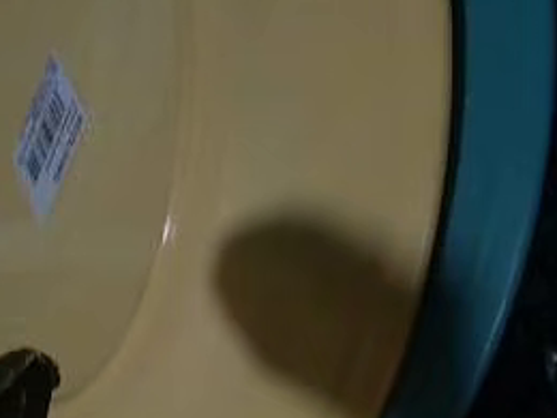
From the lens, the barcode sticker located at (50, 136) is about 231 mm away.
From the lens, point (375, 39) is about 132 mm away.
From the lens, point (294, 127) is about 144 mm away.
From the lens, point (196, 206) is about 164 mm away.
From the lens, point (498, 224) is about 115 mm away.
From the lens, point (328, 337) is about 129 mm away.
